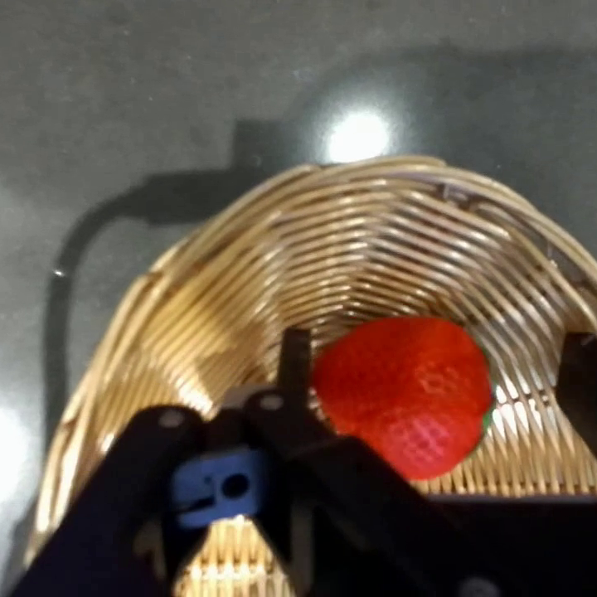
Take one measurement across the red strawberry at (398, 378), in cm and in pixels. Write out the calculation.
Physical size ≈ 4.4 cm
Endpoints: (340, 338), (481, 436)
Size in the image = √((481 − 340)² + (436 − 338)²) = 172 px
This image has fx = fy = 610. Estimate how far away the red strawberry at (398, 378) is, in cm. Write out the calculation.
Distance = focal length × physical size / size in the image = 610 × 4.4 / 172 = 15.6 cm
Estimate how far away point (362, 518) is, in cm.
8.3
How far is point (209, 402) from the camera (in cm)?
17.1
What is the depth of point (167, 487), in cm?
9.7
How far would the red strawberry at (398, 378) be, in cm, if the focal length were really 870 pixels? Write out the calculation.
Distance = focal length × physical size / size in the image = 870 × 4.4 / 172 = 22.3 cm
